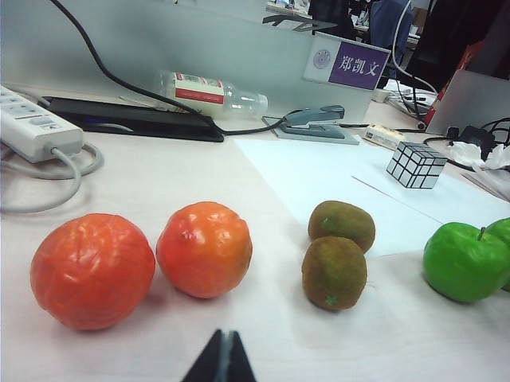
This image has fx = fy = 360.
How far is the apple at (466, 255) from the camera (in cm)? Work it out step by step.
Actual size ≈ 8.1 cm
Edge pixels: (466, 224), (466, 302)
Size in the image = 302 − 224 = 78 px
Depth = focal length × actual size / size in the image = 360 × 8.1 / 78 = 37.4 cm
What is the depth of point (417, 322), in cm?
33.9
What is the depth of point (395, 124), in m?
0.937
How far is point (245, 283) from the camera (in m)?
0.330
